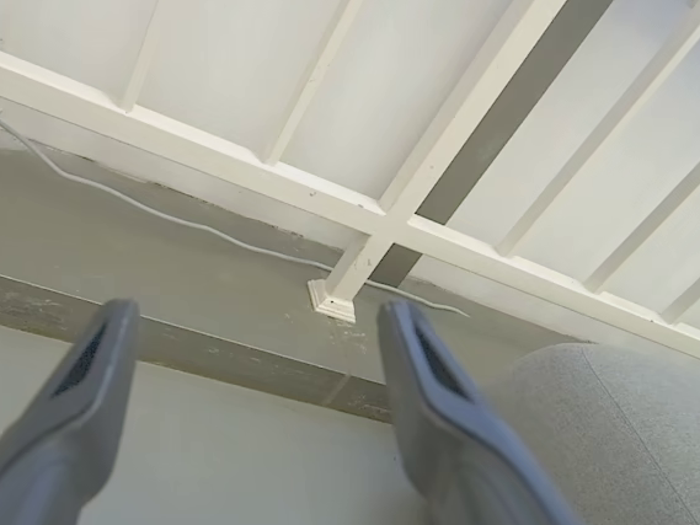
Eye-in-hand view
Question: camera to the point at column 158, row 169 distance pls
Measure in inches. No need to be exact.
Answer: 37 inches

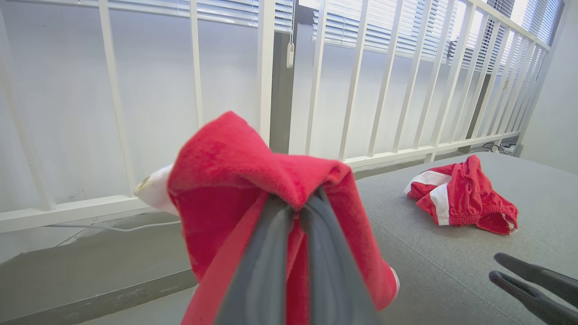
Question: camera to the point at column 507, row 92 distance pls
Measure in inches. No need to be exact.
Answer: 67 inches

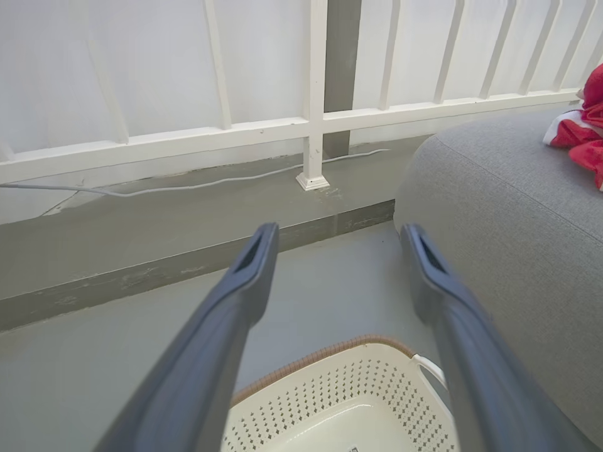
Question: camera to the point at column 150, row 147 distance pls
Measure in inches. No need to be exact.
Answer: 24 inches

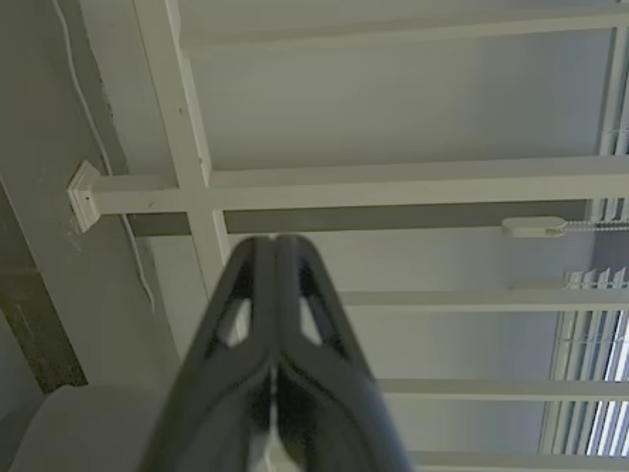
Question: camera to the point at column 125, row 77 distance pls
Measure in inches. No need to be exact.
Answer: 39 inches

